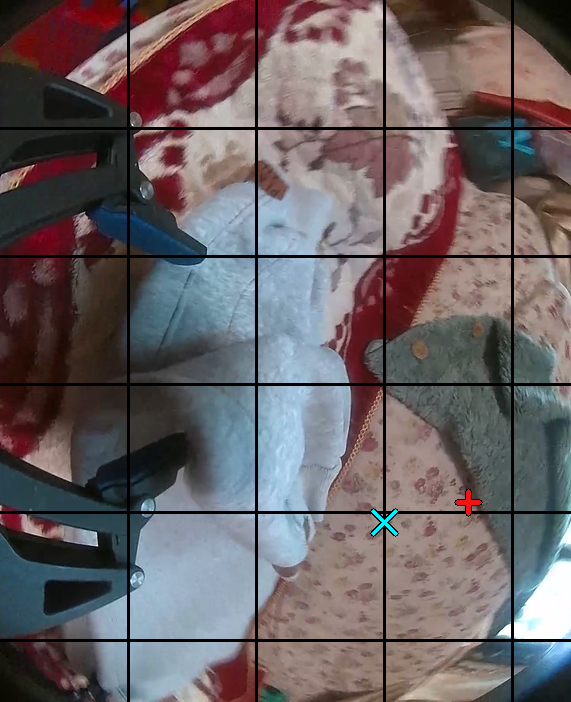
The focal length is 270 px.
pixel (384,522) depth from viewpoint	36.2 cm
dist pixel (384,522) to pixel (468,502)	16.6 cm
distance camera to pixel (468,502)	33.1 cm
